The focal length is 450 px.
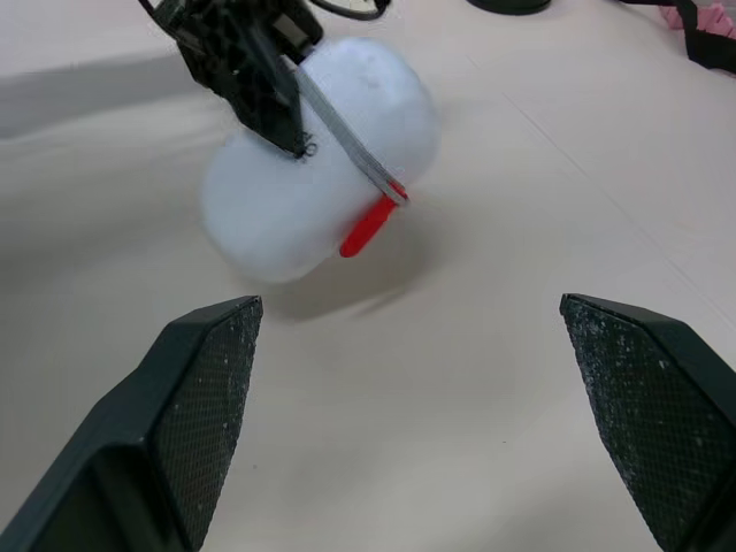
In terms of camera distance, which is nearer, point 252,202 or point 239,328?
point 239,328

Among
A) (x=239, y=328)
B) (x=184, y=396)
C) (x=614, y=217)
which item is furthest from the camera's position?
(x=614, y=217)

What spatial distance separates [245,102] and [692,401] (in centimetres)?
16.3

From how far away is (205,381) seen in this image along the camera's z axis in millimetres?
69

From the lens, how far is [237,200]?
178mm

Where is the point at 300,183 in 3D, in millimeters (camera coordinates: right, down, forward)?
(-27, -36, 170)

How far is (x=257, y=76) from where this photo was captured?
16.2cm

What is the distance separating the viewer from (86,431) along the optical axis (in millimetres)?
57

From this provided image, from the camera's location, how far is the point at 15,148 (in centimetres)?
27.8

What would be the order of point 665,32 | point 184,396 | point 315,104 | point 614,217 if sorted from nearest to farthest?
point 184,396 → point 315,104 → point 614,217 → point 665,32

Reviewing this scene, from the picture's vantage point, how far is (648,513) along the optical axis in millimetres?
73

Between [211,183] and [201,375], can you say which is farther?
[211,183]

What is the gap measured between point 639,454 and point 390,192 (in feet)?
0.404

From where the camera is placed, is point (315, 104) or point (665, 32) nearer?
point (315, 104)

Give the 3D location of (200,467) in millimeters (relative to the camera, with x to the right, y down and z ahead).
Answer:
(-26, 29, 68)

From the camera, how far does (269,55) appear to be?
161 mm

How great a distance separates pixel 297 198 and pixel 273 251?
23 millimetres

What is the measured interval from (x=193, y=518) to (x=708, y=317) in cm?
24.2

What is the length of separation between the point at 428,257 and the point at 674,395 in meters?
0.168

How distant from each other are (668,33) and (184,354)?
0.502 m

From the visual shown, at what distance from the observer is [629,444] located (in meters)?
0.077

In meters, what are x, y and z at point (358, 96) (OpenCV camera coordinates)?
(-0.005, -0.068, 0.165)

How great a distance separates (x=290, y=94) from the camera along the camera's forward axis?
160 millimetres
